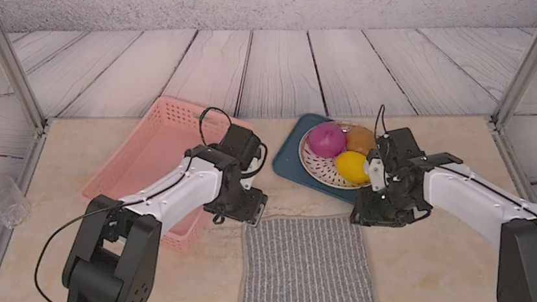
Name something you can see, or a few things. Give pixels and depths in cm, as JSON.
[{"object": "grey striped dishcloth", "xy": [309, 273], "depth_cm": 96.0}, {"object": "teal rectangular tray", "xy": [288, 162], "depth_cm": 114.3}, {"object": "purple onion", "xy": [327, 140], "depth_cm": 110.8}, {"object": "clear plastic cup", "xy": [0, 196], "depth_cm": 104.4}, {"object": "white patterned bowl", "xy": [323, 170], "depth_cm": 111.9}]
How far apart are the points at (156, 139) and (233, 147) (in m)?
0.427
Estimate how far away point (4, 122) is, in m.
1.133
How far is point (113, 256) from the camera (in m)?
0.592
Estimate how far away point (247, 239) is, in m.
1.007
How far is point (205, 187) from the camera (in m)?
0.701
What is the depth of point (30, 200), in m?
1.082
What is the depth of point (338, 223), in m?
1.034
